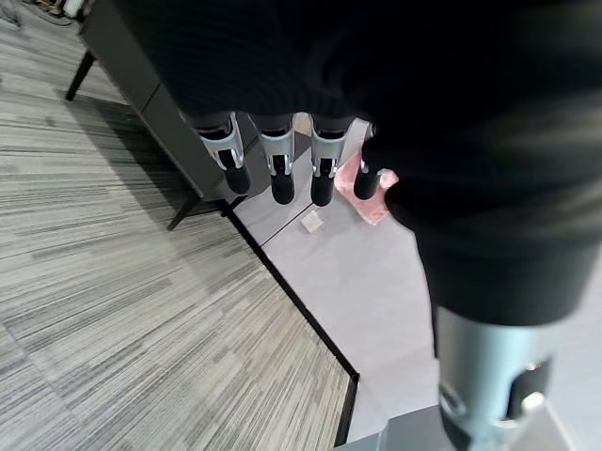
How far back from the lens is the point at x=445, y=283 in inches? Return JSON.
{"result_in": 2.5}
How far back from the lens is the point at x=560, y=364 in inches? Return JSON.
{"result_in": 32.6}
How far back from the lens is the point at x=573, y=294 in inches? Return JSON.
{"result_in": 2.1}
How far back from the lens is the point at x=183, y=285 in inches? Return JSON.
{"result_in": 39.5}
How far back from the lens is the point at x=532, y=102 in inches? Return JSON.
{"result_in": 1.7}
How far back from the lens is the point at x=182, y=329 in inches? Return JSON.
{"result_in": 35.8}
